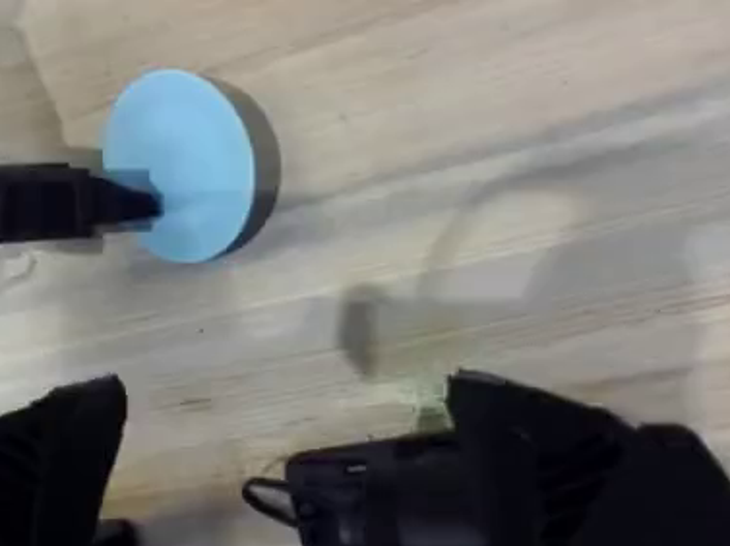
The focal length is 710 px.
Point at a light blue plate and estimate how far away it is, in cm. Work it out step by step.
Position in the image: (177, 148)
Opposite edges: (139, 77), (226, 251)
Apparent size = sqrt((226 - 139)**2 + (251 - 77)**2) = 195 px
True size ~ 11.6 cm
Depth = focal length * true size / apparent size = 710 * 11.6 / 195 = 42.2 cm
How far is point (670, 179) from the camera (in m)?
0.385
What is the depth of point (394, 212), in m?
0.422
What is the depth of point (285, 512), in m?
0.459
